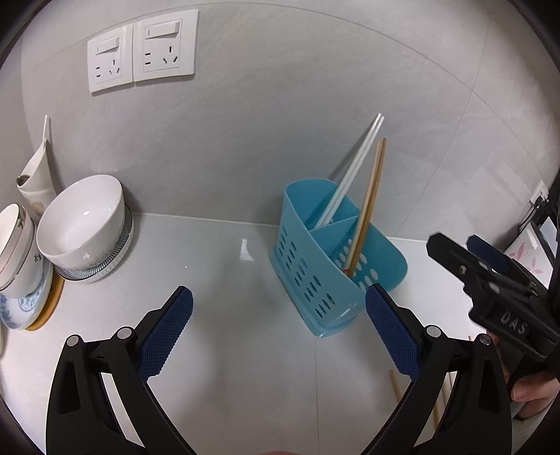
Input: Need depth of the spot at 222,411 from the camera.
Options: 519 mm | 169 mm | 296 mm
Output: 169 mm
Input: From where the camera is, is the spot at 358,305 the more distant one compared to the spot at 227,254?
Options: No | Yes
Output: No
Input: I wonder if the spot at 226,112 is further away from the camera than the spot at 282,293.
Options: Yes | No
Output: No
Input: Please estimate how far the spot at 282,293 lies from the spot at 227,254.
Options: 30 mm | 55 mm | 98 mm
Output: 98 mm
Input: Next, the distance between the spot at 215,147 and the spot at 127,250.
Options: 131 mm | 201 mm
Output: 201 mm
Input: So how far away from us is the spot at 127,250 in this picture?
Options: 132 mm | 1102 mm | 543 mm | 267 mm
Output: 267 mm
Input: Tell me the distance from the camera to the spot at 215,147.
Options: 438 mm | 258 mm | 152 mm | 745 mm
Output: 258 mm
